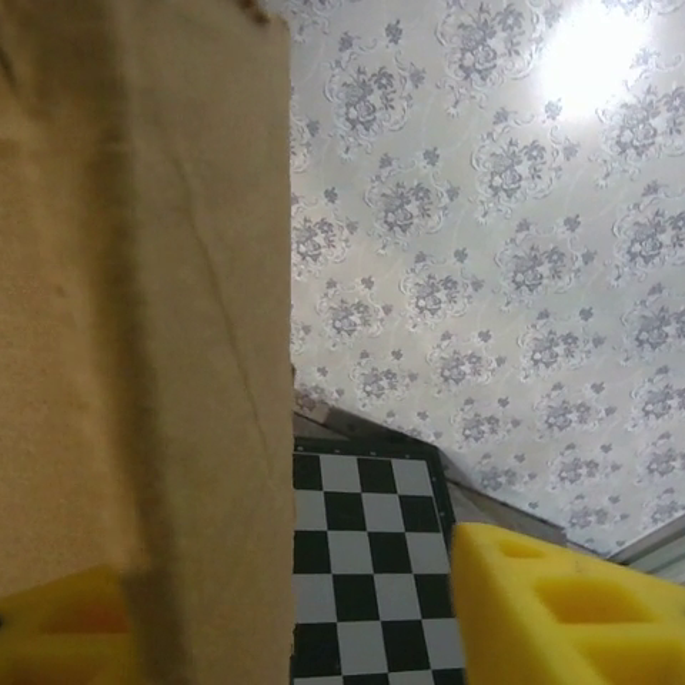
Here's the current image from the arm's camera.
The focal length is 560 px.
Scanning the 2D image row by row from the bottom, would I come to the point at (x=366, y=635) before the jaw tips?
yes
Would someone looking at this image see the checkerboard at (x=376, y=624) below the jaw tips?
yes
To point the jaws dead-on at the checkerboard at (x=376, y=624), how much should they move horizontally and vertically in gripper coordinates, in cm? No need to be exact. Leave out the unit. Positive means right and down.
3, 35
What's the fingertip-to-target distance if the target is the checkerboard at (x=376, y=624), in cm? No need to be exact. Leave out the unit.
43
